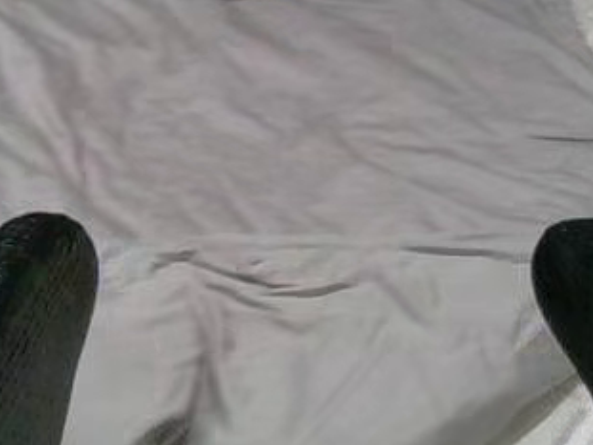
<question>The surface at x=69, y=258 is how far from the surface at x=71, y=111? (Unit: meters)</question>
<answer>approximately 0.727 meters</answer>
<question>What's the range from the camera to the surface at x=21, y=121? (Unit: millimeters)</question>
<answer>approximately 757 millimeters</answer>
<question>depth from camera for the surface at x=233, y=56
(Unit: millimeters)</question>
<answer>approximately 881 millimeters</answer>
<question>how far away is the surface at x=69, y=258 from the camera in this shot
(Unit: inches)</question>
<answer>approximately 3.7 inches</answer>
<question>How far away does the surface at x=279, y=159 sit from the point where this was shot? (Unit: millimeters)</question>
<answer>approximately 702 millimeters</answer>
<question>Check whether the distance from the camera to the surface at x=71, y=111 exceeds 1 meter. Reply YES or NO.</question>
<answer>NO</answer>
